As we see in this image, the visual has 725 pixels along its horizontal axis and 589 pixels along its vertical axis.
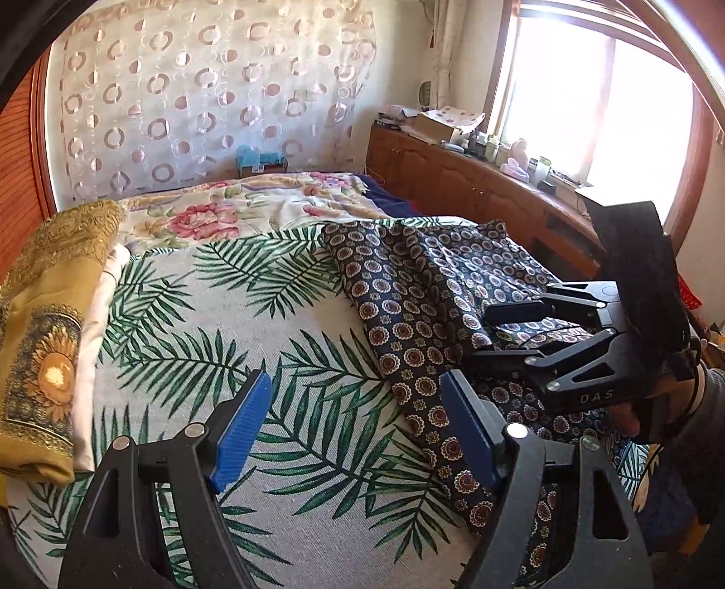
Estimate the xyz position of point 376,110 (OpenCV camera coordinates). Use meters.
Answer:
(0.162, -1.435, 1.715)

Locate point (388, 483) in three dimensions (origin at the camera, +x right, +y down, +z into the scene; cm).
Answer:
(1.8, 9.9, 13.3)

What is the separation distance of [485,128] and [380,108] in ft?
2.59

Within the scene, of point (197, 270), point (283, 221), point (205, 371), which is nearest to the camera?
point (205, 371)

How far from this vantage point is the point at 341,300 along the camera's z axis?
23.8cm

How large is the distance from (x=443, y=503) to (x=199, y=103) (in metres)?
1.91

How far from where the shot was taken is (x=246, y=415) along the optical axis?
8.7 centimetres

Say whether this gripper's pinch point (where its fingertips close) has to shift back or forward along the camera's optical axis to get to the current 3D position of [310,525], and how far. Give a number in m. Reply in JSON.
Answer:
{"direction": "back", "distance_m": 0.022}

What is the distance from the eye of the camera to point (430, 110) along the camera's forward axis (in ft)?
4.98

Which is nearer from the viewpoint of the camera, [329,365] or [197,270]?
[329,365]

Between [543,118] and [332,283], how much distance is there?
1.83 m

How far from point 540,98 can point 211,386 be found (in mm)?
2016

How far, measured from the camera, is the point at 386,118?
171.0 cm

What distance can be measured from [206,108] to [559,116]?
2093 mm

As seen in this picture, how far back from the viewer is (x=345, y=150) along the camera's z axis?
1830 millimetres

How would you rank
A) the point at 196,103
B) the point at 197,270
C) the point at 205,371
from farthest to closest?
the point at 196,103 → the point at 197,270 → the point at 205,371

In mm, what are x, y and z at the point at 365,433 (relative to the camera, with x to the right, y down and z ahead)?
(7, 76, 154)

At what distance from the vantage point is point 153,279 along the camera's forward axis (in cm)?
21.8

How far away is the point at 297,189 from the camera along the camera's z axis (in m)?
1.03

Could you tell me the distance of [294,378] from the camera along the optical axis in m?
0.18

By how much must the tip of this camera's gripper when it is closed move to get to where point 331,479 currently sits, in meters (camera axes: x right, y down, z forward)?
(-0.012, 0.059, 0.000)

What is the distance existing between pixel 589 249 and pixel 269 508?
4.270ft

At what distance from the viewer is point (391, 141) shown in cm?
168.3

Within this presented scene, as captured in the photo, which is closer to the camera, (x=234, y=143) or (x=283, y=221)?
(x=283, y=221)

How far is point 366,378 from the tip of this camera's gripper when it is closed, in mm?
56

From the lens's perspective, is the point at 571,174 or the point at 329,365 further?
the point at 571,174

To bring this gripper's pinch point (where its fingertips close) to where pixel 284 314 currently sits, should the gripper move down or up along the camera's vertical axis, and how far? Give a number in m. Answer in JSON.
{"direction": "up", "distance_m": 0.027}
